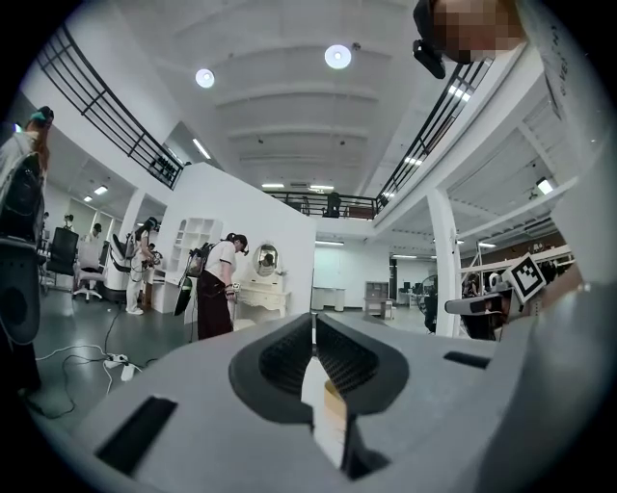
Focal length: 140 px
1. Does point (423, 199) fall at a range of less than 2.8 m from the camera? Yes or no?
yes
2. From the camera, how far is point (309, 159)? Roughly is fine.
5.8 m
3. How far apart, point to point, are point (317, 222) and point (367, 268)? Roughly is fine.
2.4 m
4. Where along the depth axis is point (334, 245), counting from the camera? Roughly is fine.
5.0 m
5. Of point (367, 268) and point (303, 268), which has the smaller depth?
point (303, 268)
6. Give me the range from the camera to point (317, 222). Roughly is fine.
4.1 m
7. How far does point (432, 304) lie from the point of view of this shot? Roughly is fine.
2.0 m
